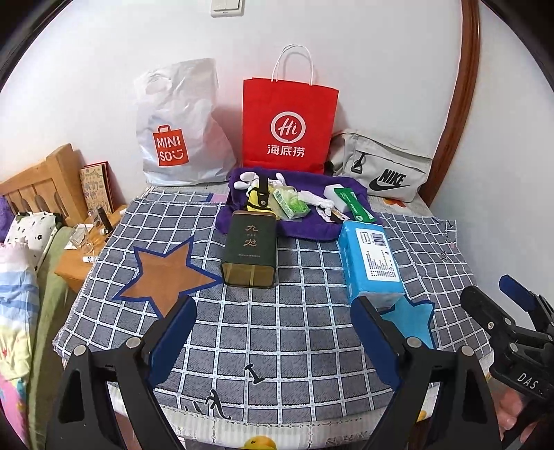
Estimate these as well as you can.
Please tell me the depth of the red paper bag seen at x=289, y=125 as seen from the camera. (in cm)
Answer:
46.8 cm.
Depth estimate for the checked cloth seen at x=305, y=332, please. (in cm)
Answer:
29.3 cm.
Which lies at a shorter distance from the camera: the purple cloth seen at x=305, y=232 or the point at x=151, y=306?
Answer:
The point at x=151, y=306.
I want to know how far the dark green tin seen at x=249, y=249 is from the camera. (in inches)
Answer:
12.4 in.
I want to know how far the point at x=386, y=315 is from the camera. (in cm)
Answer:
31.5 cm.
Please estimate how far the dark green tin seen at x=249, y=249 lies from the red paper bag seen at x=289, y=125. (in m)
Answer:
0.343 m.
